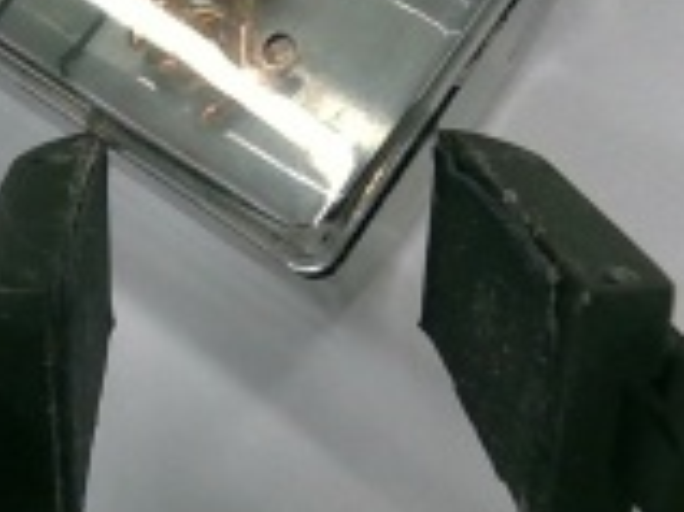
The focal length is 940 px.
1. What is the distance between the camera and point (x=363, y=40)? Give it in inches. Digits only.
5.7
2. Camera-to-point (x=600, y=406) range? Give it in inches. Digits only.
3.0
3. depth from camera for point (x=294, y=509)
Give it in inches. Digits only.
5.3
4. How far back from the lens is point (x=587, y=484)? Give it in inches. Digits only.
3.1
